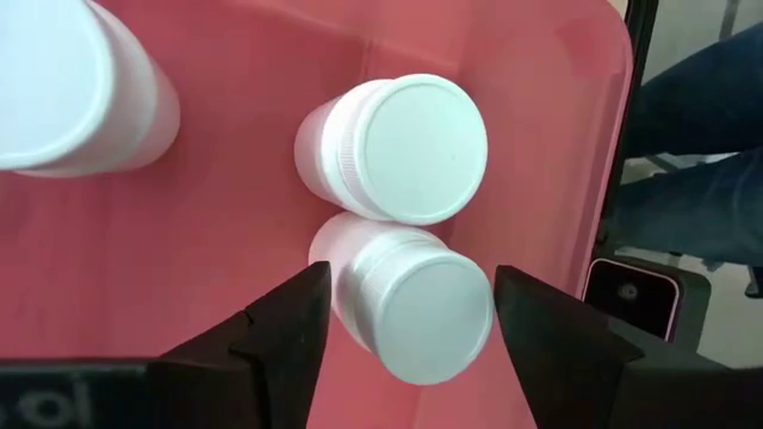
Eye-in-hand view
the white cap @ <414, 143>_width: 3.4 centimetres
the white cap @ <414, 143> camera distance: 9.0 centimetres
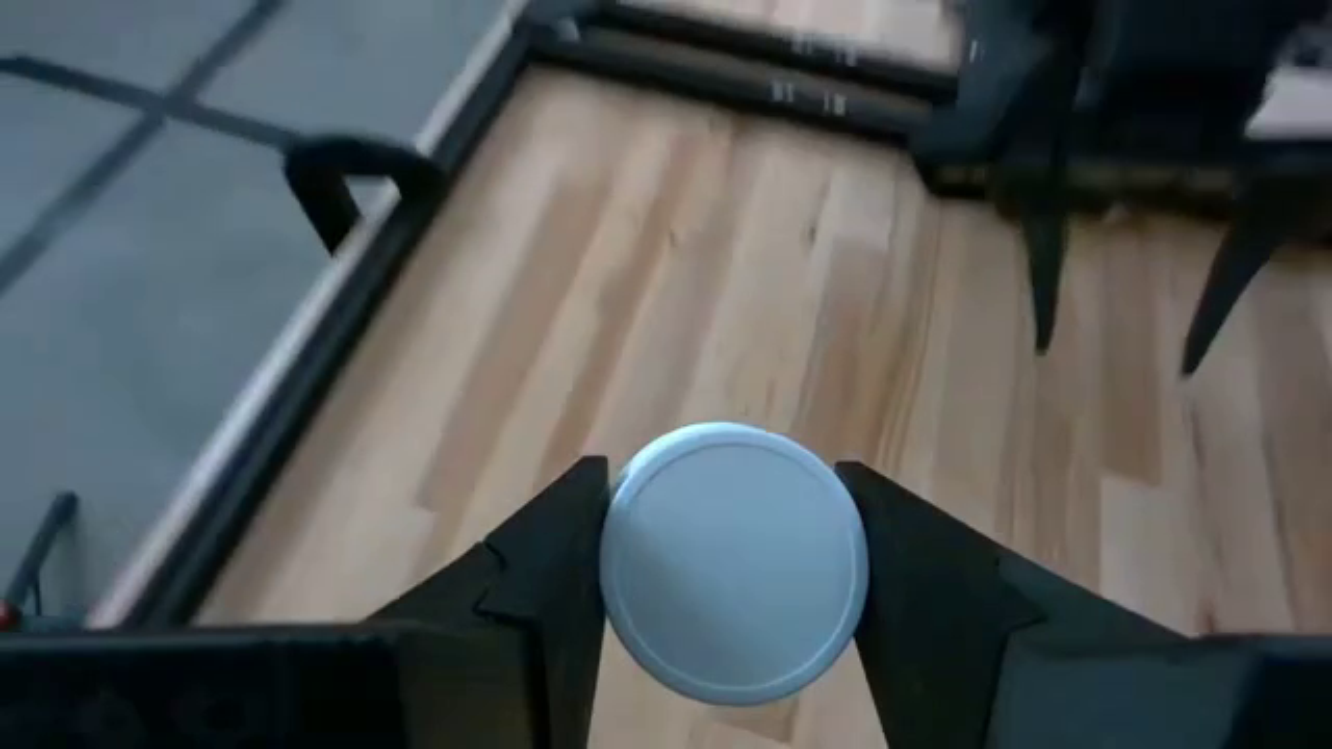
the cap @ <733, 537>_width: 3.5 centimetres
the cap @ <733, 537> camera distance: 8.8 centimetres
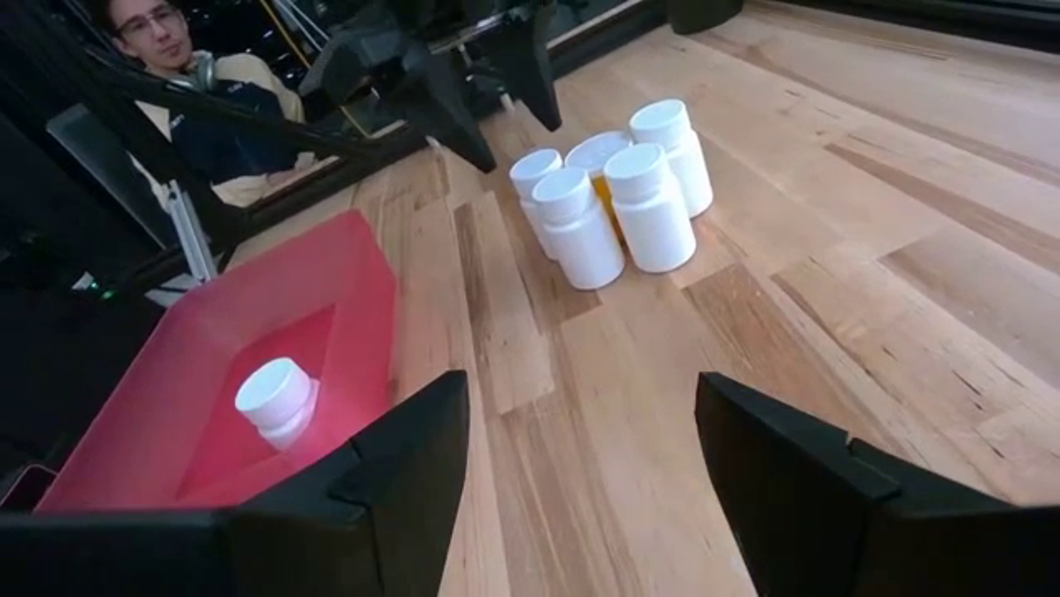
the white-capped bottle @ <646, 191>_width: 3.8 centimetres
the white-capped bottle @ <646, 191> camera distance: 29.7 centimetres
